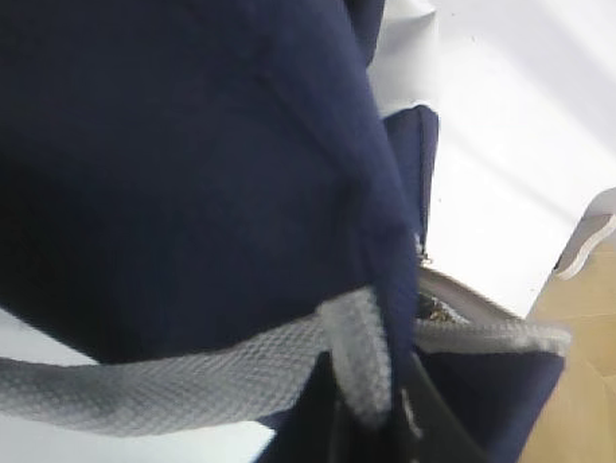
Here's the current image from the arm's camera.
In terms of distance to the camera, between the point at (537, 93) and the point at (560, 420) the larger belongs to the point at (560, 420).
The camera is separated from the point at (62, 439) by 26 cm.
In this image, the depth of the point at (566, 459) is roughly 135 cm.
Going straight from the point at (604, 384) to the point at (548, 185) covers 119 cm.
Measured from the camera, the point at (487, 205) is 38 cm away.
